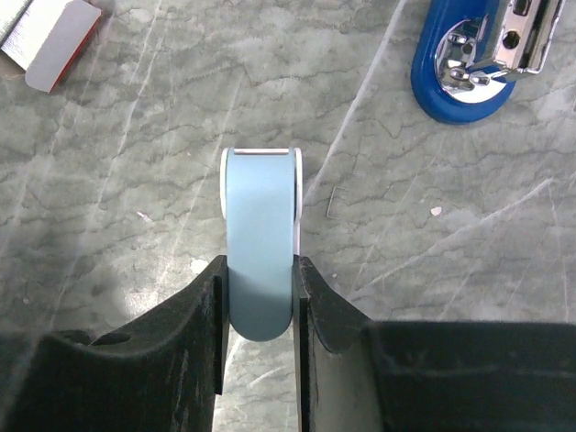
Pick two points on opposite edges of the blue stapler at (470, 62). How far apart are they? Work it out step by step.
Physical size ≈ 4.1 cm
Opposite edges: (413, 62), (544, 62)
Apparent size = 544 − 413 = 131 px
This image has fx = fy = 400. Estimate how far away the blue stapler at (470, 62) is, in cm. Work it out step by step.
Distance from the camera = focal length × physical size ÷ apparent size = 400 × 4.1 ÷ 131 = 12.5 cm
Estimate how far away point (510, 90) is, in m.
0.14
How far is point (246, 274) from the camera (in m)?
0.13
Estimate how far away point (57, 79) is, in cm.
14.0
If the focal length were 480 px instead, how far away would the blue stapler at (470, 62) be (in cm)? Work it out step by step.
Distance from the camera = focal length × physical size ÷ apparent size = 480 × 4.1 ÷ 131 = 15.0 cm
